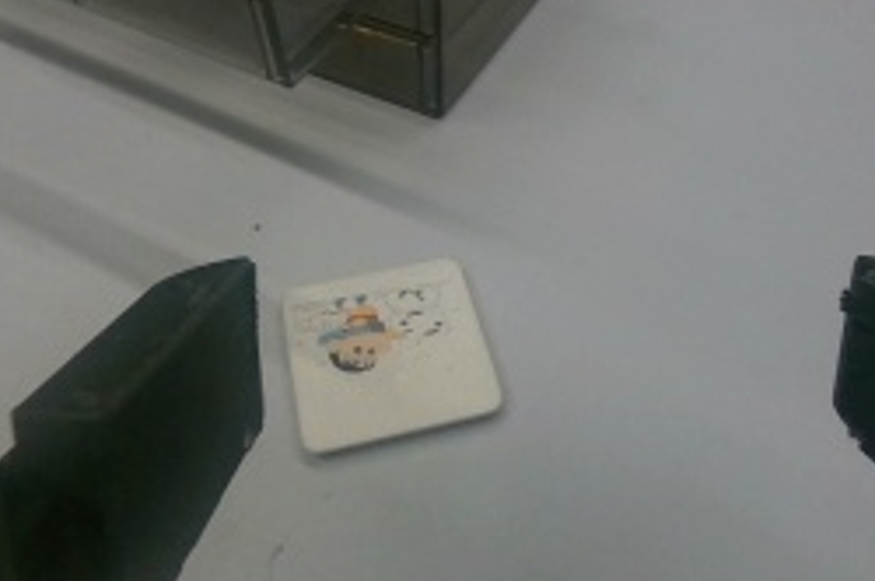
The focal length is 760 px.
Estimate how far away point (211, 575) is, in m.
0.19
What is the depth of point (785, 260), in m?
0.26
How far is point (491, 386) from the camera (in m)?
0.22
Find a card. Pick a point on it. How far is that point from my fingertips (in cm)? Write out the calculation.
Where the fingertips would meet: at (538, 299), depth ~ 11.2 cm
Card: at (393, 355), depth ~ 22.8 cm
Forward = object depth - fingertip depth = 22.8 - 11.2 = 11.6 cm
Right of the fingertips ~ -3.4 cm
Down from the fingertips ~ 2.4 cm
Straight-line distance = sqrt(forward**2 + right**2 + down**2) = sqrt(11.6**2 + (-3.4)**2 + 2.4**2) = 12.3 cm
